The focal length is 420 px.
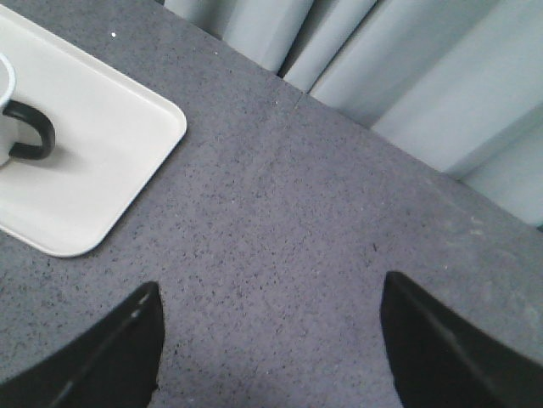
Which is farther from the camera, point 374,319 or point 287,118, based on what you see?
point 287,118

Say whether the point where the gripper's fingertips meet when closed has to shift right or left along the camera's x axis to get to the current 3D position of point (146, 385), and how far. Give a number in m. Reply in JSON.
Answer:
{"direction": "left", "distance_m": 0.031}

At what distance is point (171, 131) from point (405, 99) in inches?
13.37

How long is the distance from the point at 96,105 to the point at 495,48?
46.8cm

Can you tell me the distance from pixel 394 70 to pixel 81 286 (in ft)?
1.495

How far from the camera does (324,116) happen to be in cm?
59.9

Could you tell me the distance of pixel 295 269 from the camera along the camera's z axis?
1.465 feet

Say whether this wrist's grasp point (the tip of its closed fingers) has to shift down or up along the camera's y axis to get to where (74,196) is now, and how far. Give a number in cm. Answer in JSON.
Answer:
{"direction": "up", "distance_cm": 3.0}

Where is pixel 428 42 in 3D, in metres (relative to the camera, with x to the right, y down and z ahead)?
(0.200, -0.189, 0.527)

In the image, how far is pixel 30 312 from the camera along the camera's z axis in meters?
0.333

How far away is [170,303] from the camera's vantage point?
1.239 feet

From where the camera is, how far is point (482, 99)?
542 millimetres

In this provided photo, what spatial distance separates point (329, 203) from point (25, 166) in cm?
32.8

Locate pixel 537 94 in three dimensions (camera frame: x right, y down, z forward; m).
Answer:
(0.320, -0.118, 0.503)

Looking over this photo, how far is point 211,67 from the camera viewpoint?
0.563 m

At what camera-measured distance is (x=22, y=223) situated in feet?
1.193

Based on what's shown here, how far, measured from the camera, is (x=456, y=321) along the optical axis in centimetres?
8.6

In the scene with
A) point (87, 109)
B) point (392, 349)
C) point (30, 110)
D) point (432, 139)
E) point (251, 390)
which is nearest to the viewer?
point (392, 349)

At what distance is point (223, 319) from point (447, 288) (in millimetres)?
289

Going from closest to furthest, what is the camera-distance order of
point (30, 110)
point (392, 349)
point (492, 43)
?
1. point (392, 349)
2. point (30, 110)
3. point (492, 43)

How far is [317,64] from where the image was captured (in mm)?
575

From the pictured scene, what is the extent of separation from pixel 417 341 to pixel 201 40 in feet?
1.848

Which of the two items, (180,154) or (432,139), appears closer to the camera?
(180,154)

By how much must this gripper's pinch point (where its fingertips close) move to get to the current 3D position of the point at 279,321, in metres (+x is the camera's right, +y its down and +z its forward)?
(0.007, 0.092, 0.292)

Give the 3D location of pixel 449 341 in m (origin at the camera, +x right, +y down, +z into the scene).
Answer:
(0.034, 0.027, 0.078)

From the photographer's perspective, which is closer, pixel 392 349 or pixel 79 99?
pixel 392 349

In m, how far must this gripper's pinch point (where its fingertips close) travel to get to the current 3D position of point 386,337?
0.029
